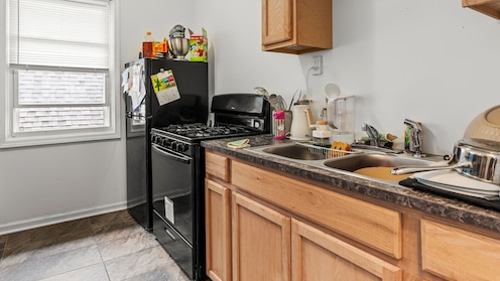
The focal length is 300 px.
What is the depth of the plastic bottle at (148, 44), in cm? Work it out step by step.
Opposite edges: (147, 31), (147, 58)
True size ~ 24.5 cm
Apparent size = 58 - 31 = 27 px
Distance = focal length * true size / apparent size = 300 * 24.5 / 27 = 272.2 cm
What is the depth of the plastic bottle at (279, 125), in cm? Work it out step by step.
Opposite edges: (279, 110), (279, 140)
True size ~ 19.2 cm
Apparent size = 140 - 110 = 30 px
Distance = focal length * true size / apparent size = 300 * 19.2 / 30 = 192.0 cm
